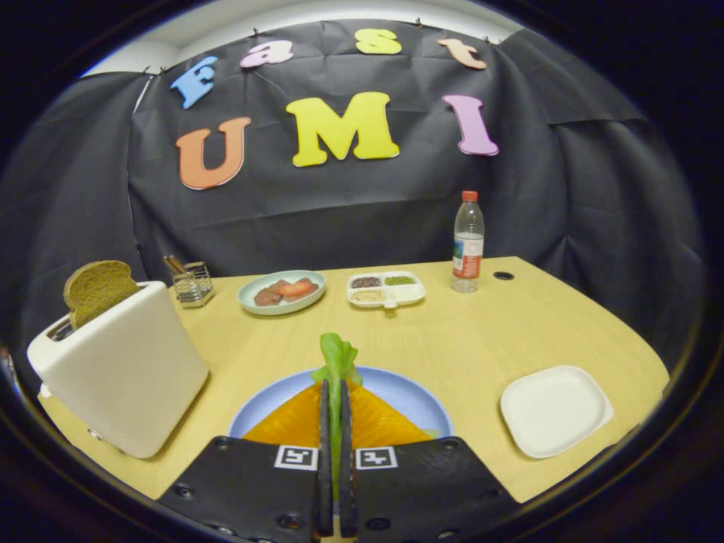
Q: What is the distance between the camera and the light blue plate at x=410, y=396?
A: about 0.222m
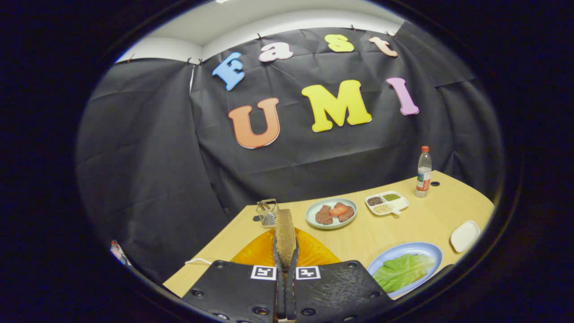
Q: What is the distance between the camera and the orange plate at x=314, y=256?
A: about 0.081m
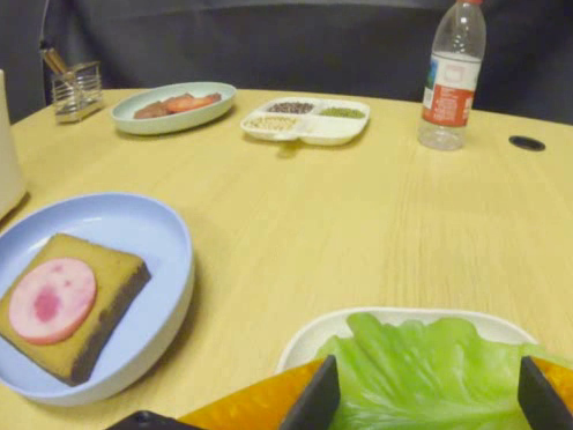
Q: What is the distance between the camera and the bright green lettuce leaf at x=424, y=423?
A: about 0.126m
